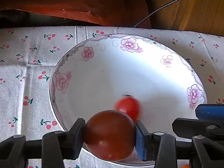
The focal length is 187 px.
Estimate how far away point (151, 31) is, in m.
0.310
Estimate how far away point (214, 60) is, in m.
0.295
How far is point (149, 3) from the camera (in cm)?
44.8
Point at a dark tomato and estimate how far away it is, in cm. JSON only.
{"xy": [110, 135], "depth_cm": 12.6}
